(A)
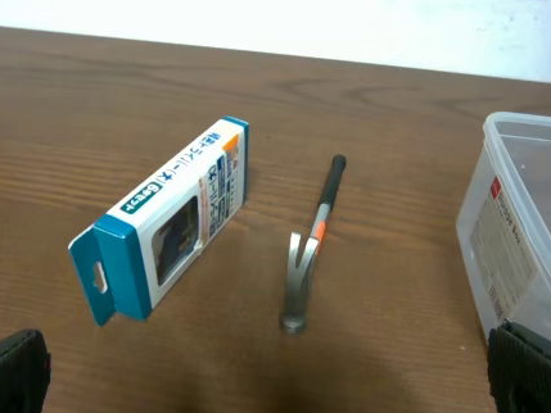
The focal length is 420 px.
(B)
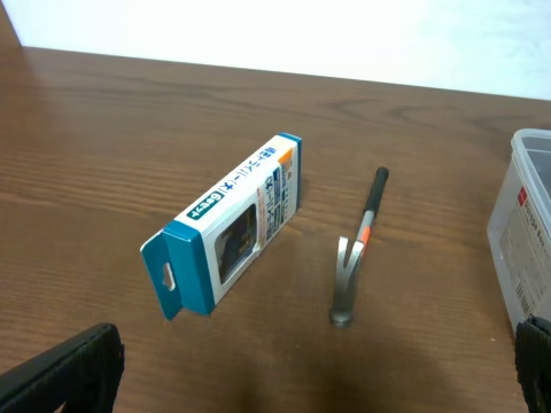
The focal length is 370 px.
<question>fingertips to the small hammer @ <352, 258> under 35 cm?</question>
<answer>yes</answer>
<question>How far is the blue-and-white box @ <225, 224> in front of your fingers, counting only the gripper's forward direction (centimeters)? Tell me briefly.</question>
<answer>About 13.8 cm.</answer>
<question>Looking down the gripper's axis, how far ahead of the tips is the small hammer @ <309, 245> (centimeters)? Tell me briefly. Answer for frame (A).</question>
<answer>13.3 cm in the pointing direction.</answer>
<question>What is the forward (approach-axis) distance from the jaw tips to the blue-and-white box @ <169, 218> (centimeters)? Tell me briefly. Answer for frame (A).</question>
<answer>Estimated 14.3 cm.</answer>
